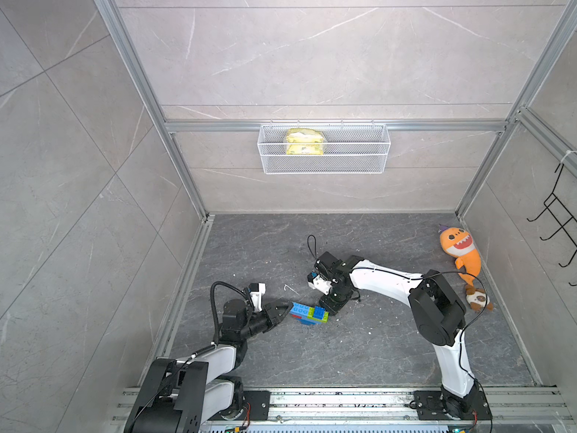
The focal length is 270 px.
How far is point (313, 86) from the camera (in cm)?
84.9
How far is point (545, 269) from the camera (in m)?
0.833
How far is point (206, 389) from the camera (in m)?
0.471
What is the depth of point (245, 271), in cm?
103.9
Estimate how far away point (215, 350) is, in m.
0.586
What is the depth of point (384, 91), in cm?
86.0
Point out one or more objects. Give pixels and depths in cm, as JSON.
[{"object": "yellow packet in basket", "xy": [294, 135], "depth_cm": 88.0}, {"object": "orange shark plush toy", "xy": [458, 244], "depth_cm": 101.9}, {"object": "black wire hook rack", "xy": [553, 204], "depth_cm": 77.3}, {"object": "white wire mesh basket", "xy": [282, 149], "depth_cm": 90.7}, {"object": "aluminium frame rail", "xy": [167, 122], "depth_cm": 93.0}, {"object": "metal base rail", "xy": [391, 415], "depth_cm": 74.1}]
